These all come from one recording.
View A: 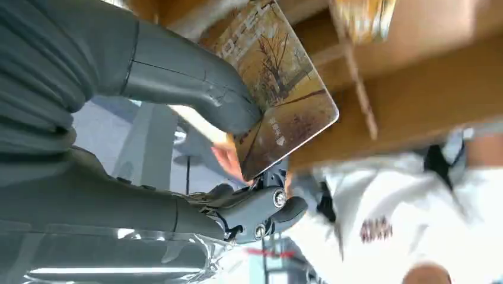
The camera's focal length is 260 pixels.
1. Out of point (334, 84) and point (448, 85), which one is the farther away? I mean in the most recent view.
Point (334, 84).
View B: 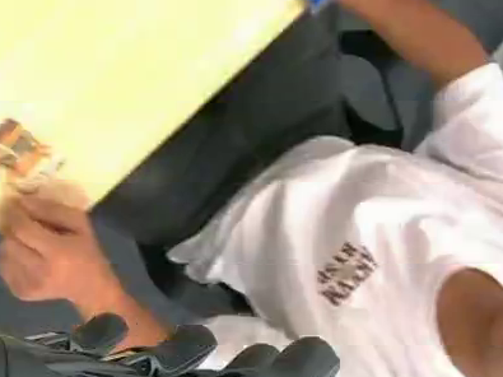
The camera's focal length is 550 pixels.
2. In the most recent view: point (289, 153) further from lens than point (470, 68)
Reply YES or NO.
YES.
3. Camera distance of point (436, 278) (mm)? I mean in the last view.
About 755 mm.
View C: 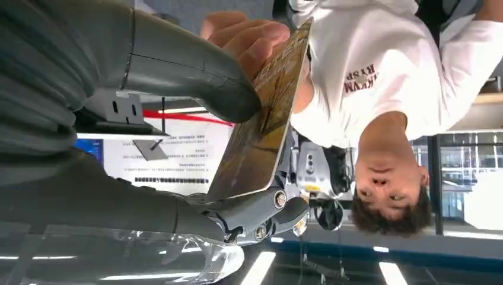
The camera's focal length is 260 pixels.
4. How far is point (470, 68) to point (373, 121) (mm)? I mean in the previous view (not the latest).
About 430 mm.
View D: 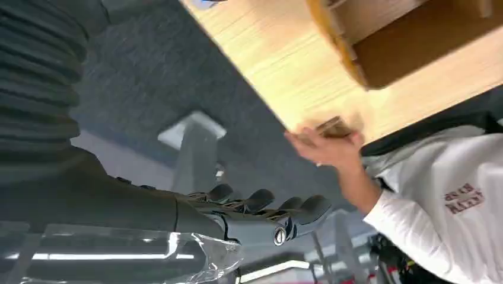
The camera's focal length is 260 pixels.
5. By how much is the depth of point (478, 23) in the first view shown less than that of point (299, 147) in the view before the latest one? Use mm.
1675 mm.
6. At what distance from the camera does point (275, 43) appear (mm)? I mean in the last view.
About 335 mm.
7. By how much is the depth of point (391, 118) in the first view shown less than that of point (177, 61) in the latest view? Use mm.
995 mm.
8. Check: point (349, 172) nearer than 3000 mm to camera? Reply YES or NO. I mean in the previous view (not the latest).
YES.
